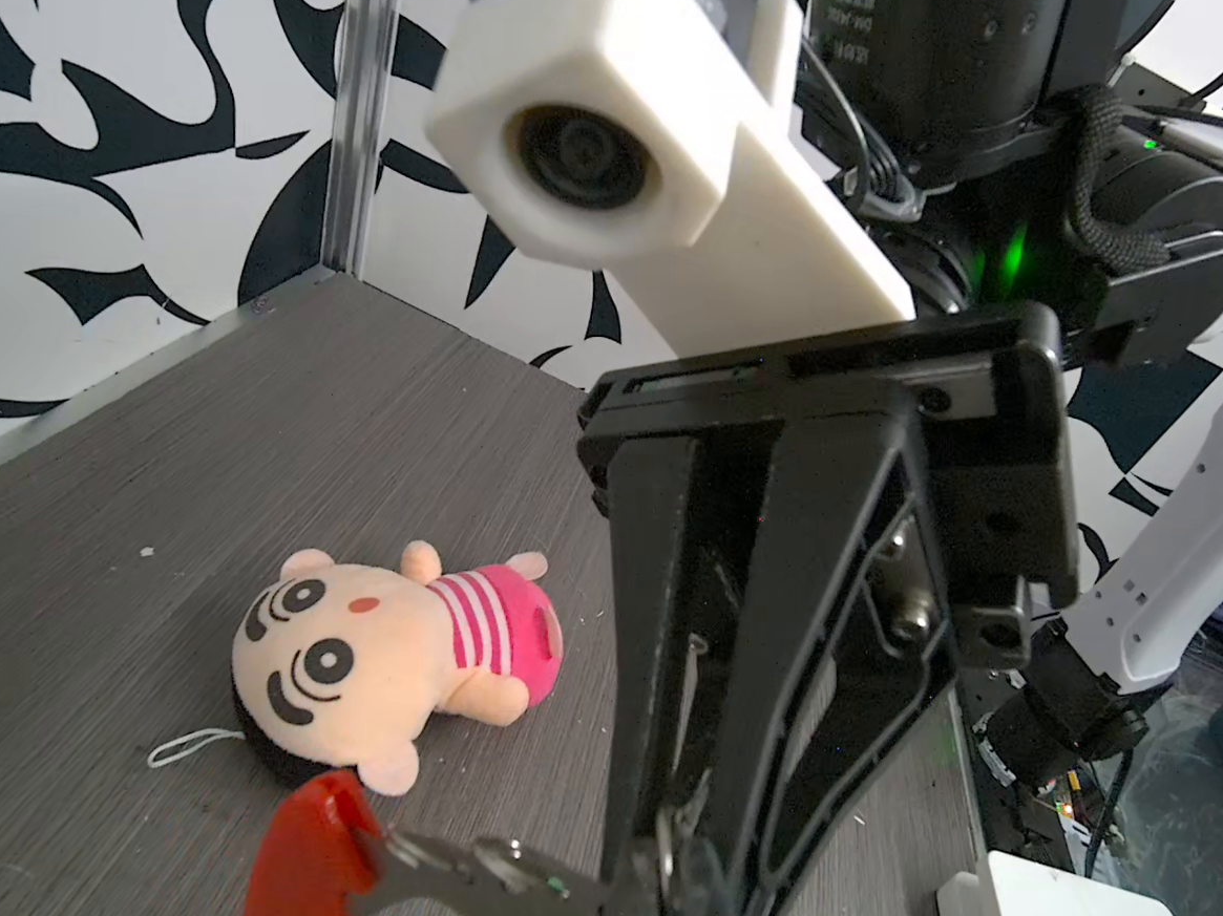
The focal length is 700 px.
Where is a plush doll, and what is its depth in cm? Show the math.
Position in the image: (365, 646)
Edges: (233, 680), (561, 657)
Span in pixels = sqrt((561 - 233)^2 + (680 - 657)^2) = 329 px
Actual span: about 17.5 cm
Depth = focal length * actual span / span in pixels = 700 * 17.5 / 329 = 37.2 cm
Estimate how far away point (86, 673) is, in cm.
37.8
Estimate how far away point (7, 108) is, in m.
0.41
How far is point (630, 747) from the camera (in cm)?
11.2
